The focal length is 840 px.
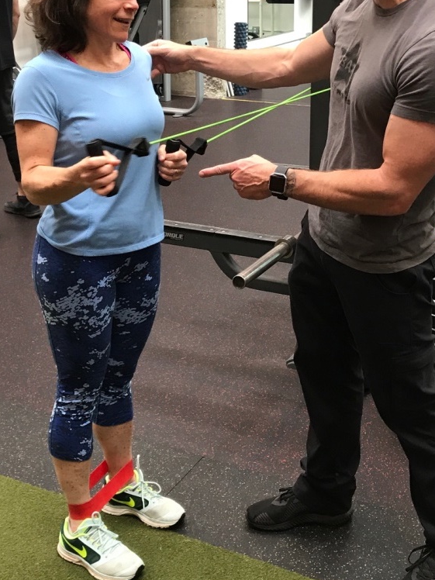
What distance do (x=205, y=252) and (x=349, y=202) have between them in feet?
8.53

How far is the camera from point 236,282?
1.98m

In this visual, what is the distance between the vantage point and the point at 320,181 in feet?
5.27

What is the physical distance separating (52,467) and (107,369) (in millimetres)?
633

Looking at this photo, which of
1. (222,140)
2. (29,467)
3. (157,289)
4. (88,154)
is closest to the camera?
(88,154)

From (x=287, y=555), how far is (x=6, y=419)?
1059 mm

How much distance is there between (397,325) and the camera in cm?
173

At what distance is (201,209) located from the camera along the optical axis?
15.7ft

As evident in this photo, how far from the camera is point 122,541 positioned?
7.21 feet

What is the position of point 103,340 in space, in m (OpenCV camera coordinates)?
(-0.25, 0.11, 1.87)

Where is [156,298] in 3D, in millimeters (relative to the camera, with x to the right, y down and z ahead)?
(-144, 19, 1979)

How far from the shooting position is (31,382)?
9.69 feet

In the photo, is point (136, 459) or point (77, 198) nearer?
point (77, 198)

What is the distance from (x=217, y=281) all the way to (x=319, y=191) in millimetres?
2206

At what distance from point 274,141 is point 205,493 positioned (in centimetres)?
427

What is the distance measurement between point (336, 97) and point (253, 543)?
114cm

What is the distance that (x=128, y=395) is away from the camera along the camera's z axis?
209cm

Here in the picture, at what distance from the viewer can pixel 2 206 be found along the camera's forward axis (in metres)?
4.90

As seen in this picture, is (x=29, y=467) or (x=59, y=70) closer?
(x=59, y=70)

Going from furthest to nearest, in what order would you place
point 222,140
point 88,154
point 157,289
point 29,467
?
1. point 222,140
2. point 29,467
3. point 157,289
4. point 88,154

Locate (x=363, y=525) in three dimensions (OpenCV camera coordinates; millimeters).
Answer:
(379, 608, 2240)

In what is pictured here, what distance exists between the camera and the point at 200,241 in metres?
3.04

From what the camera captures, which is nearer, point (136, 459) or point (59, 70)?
point (59, 70)
